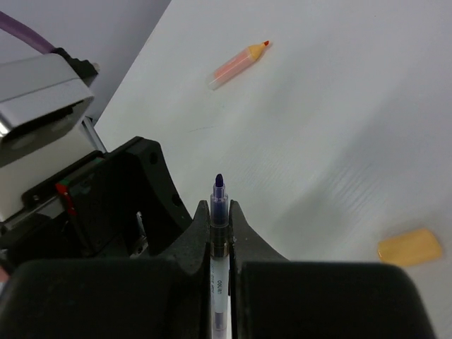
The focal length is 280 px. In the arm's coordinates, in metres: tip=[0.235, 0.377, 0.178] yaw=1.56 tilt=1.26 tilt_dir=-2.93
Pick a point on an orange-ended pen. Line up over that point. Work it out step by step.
Orange-ended pen: pixel (251, 53)
Spot straight below the gripper: (316, 233)
Error right in the picture ≈ -0.052 m
Error up in the picture ≈ 0.235 m
Picture right, in the arm's axes = (cos(yaw), sin(yaw)) = (cos(1.56), sin(1.56)) = (0.011, 1.000)
Picture up, in the arm's axes = (-sin(yaw), cos(yaw)) = (-1.000, 0.011)
Move = error right × picture right + error up × picture up = -0.052 × (0.011, 1.000) + 0.235 × (-1.000, 0.011) = (-0.236, -0.049) m
Goal = tip + move = (0.235, 0.377) + (-0.236, -0.049) = (-0.001, 0.328) m
Distance to move = √((-0.236)² + (-0.049)²) = 0.241 m
Lined up already (within 0.02 m)? 0.241 ≥ 0.02, so no
